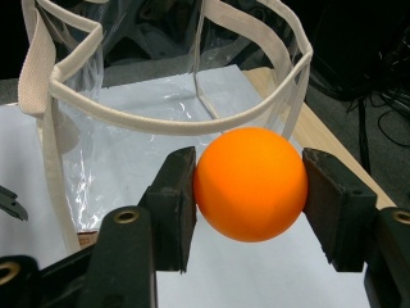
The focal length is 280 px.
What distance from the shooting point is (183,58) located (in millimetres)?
430

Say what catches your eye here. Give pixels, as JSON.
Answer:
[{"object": "cream fabric band", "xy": [167, 125]}, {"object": "orange ball", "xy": [250, 184]}]

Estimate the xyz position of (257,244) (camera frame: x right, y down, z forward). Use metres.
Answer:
(0.064, 0.110, 0.336)

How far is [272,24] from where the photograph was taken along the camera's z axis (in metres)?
0.306

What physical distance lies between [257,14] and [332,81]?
145.6 centimetres

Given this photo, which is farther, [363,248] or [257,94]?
[257,94]

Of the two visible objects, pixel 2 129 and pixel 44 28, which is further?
pixel 2 129

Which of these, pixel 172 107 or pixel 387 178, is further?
pixel 387 178

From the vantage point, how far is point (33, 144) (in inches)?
15.10

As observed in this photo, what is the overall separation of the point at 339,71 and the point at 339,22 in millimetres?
276

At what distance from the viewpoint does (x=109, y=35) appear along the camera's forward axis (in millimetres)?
351

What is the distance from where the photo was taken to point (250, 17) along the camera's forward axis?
31.9 centimetres

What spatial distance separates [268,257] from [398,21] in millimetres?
1422

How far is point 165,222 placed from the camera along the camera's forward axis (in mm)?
72

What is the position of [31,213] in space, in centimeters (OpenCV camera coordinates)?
(-19.5, 6.8, 32.9)

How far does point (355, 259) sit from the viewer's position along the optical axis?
2.80 inches

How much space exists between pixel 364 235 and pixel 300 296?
28.3 centimetres

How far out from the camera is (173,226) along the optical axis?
0.235 feet
